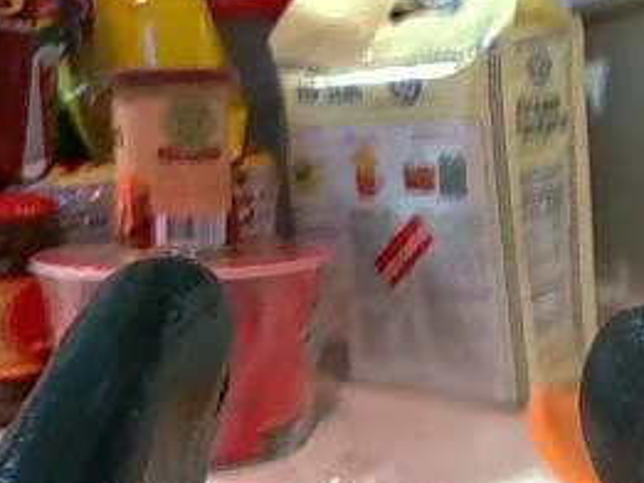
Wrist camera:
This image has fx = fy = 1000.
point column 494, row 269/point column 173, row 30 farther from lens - Point column 173, row 30
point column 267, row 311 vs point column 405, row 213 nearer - Point column 267, row 311
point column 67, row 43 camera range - 540 mm
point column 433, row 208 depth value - 477 mm
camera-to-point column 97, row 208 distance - 522 mm
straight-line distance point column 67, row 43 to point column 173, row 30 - 58 mm
